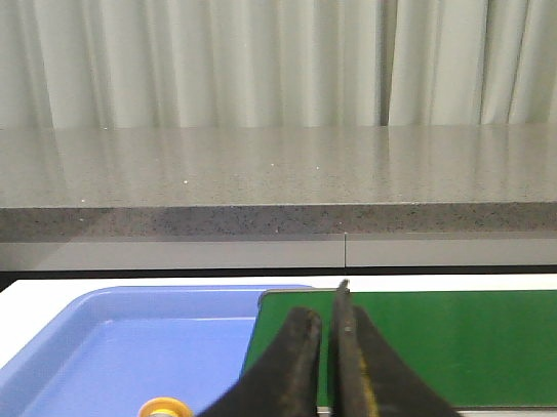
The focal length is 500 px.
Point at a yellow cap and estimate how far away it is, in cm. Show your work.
Location: (167, 405)
Edges: (140, 409), (191, 409)
Size in the image = 191 - 140 = 51 px
Actual size ≈ 3.5 cm
Distance = focal length · actual size / size in the image = 500 · 3.5 / 51 = 34.3 cm
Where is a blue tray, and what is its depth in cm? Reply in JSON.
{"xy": [126, 345], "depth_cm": 49.1}
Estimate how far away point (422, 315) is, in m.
0.405
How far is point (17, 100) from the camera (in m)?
1.159
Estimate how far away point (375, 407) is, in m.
0.074
